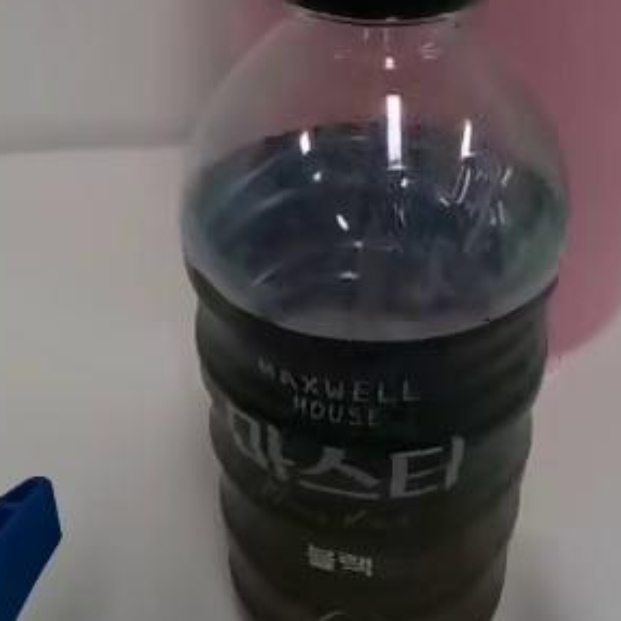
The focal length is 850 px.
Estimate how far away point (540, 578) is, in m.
0.227
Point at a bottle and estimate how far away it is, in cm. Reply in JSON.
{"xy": [374, 249], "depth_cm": 12.3}
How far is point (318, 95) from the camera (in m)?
0.124
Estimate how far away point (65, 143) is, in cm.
41.4
